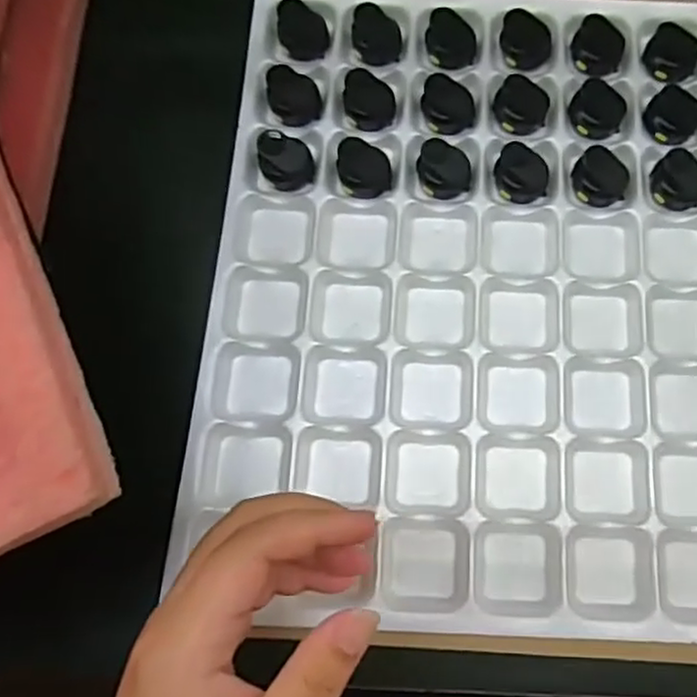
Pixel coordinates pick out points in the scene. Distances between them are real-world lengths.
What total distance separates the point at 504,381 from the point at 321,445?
0.10m

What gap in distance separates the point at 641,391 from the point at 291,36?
0.29m

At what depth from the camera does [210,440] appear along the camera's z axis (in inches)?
13.71

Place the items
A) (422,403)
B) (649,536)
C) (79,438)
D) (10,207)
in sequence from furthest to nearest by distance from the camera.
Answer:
(422,403)
(649,536)
(10,207)
(79,438)

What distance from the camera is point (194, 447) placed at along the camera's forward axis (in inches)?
13.56

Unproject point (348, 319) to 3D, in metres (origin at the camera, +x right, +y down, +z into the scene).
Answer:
(0.002, -0.016, 0.372)

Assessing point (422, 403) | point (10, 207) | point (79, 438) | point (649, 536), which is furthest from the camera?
point (422, 403)

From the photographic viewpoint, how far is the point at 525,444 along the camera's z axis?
328 millimetres

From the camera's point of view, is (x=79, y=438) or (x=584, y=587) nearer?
(x=79, y=438)

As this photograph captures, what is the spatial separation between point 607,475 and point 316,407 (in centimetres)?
15.3

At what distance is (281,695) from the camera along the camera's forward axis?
0.713 ft

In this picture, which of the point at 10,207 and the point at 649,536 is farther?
the point at 649,536

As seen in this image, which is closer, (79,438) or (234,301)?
(79,438)

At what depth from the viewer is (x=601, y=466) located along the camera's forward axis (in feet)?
1.07

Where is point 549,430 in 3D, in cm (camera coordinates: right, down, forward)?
(10.2, 4.1, 32.9)

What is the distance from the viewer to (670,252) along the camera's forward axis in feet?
1.17

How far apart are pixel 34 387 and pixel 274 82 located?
22.8 cm

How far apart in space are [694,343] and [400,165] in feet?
0.62

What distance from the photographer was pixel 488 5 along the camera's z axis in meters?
0.39

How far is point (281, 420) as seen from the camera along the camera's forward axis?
0.35 meters

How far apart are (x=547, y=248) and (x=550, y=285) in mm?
24

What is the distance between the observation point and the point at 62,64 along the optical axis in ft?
1.32

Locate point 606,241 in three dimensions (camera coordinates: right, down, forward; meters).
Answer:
(0.145, -0.060, 0.358)
